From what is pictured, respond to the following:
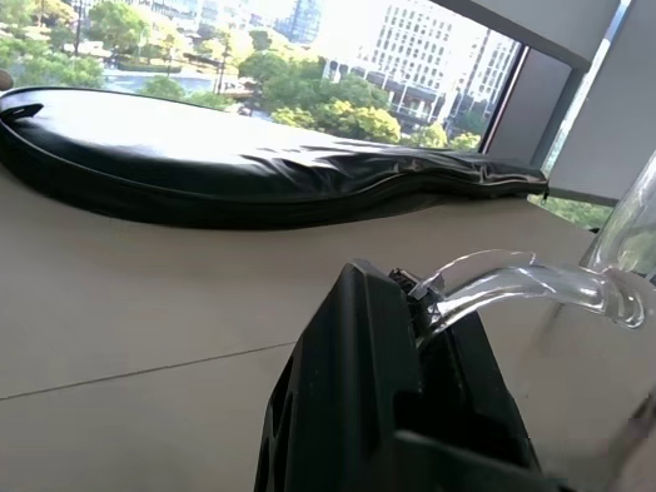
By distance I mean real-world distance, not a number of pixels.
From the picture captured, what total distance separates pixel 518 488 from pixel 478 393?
0.019m

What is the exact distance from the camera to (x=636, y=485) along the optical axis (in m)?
0.155

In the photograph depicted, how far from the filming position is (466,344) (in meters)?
0.074

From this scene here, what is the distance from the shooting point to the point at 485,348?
74mm

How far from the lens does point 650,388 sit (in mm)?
165

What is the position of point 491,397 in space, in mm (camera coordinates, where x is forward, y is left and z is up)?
(67, -22, -21)

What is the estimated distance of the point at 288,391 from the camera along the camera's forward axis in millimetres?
75

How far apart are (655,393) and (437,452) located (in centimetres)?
15.6

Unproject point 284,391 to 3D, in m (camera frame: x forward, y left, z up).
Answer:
(0.083, 0.007, -0.025)

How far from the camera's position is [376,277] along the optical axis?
0.252 feet

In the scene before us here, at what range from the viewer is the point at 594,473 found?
0.495 ft

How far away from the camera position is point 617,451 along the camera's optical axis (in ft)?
0.540

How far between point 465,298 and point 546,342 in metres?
0.120

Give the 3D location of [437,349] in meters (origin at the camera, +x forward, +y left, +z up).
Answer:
(0.075, -0.017, -0.016)

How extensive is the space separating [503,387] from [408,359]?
0.017m

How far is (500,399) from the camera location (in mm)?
67
